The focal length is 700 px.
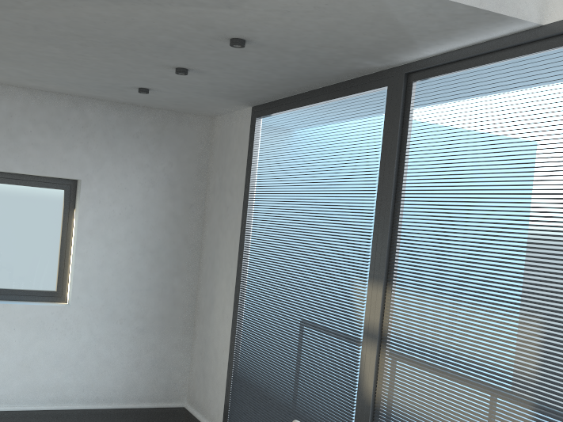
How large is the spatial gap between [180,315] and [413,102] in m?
3.44

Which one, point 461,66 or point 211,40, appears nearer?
point 461,66

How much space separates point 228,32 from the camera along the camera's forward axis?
3535 millimetres

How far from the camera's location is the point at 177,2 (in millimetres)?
3108

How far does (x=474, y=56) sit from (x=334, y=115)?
4.04 ft

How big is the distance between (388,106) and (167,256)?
3049mm

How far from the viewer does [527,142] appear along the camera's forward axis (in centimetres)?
306

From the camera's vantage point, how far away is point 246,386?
17.4 feet

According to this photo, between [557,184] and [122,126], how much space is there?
4174mm

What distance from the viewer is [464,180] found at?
3388 mm

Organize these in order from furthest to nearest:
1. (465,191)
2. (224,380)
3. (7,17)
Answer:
1. (224,380)
2. (7,17)
3. (465,191)

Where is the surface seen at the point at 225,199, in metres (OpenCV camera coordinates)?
(-0.49, -0.10, 6.05)

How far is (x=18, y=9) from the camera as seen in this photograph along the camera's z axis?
343 cm

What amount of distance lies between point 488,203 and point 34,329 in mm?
4140

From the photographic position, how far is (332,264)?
171 inches

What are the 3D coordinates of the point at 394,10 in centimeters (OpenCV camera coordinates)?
(47, -83, 298)

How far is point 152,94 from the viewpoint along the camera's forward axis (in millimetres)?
5540

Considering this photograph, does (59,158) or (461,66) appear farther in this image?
(59,158)

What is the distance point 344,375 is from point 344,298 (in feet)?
1.49

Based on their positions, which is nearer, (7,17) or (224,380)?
(7,17)

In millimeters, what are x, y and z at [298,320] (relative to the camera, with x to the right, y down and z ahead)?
(116, 730, 4669)

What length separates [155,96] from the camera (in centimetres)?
564

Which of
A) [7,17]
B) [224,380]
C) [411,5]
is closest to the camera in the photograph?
[411,5]
